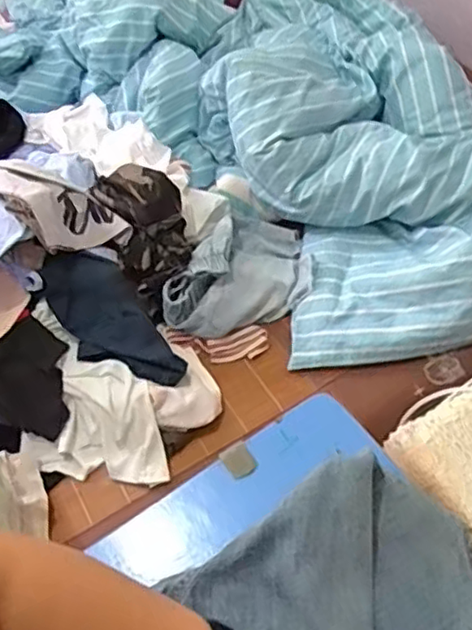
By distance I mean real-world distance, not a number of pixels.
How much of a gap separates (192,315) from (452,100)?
60.9 centimetres

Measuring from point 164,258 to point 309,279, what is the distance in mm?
246

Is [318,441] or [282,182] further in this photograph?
[282,182]

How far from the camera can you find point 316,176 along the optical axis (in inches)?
42.58

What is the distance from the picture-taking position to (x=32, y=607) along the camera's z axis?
32.9 cm

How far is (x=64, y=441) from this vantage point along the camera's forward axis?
98.5 centimetres

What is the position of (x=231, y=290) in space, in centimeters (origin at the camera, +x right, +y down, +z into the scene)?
(-0.7, -4.2, 106.9)

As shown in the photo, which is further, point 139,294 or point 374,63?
point 374,63

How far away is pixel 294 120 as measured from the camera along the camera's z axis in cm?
109.0

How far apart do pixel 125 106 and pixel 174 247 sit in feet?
1.399

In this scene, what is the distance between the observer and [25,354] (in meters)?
0.976

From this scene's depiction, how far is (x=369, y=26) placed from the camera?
4.488 ft

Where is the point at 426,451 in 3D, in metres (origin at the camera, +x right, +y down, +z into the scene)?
(0.175, 0.124, 0.599)

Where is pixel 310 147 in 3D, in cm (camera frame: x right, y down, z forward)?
(12.8, -28.7, 109.0)

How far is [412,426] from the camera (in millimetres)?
622

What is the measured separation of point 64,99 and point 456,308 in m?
0.954

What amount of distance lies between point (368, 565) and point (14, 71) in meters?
1.300

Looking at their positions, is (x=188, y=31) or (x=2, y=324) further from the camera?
(x=188, y=31)

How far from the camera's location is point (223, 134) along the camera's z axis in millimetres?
1212

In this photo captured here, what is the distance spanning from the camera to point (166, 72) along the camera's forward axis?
1.222 m

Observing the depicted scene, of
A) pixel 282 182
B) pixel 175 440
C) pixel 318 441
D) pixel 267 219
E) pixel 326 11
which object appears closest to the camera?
pixel 318 441

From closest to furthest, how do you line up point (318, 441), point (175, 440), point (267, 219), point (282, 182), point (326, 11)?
point (318, 441) → point (175, 440) → point (282, 182) → point (267, 219) → point (326, 11)

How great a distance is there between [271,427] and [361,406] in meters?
0.473
